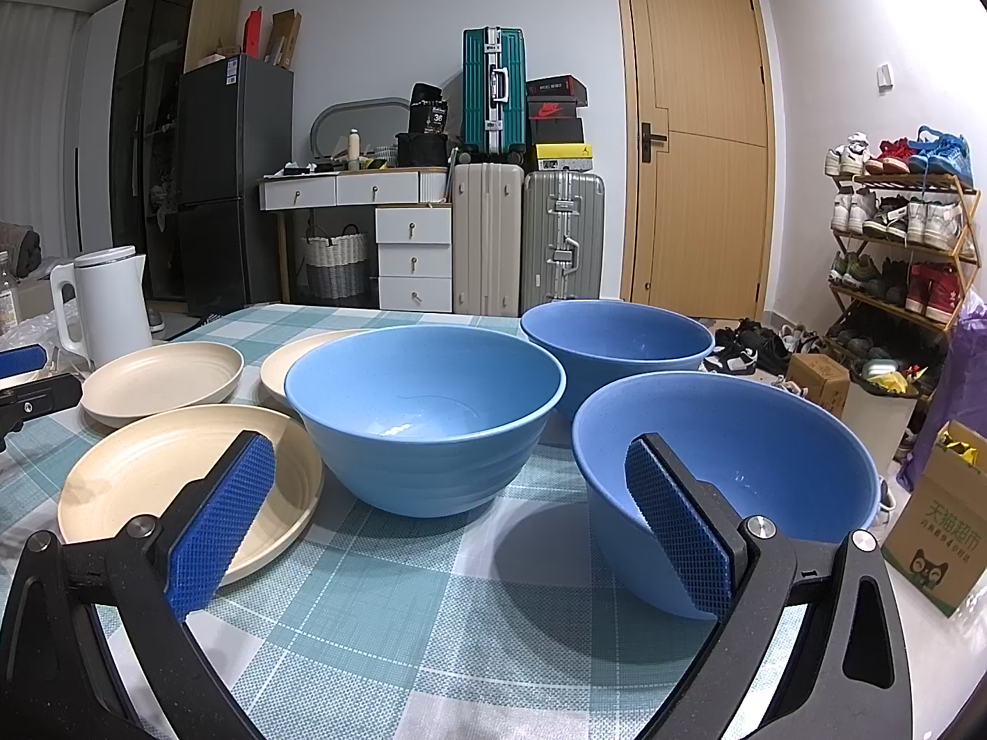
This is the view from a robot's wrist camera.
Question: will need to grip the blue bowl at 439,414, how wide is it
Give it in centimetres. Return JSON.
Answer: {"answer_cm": 13.5}

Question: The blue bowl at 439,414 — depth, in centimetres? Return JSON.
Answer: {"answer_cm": 36.1}

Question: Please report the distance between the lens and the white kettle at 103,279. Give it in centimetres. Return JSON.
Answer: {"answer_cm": 61.9}

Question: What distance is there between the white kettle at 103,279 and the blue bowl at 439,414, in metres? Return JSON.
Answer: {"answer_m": 0.726}

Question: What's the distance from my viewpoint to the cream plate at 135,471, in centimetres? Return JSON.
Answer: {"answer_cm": 25.8}

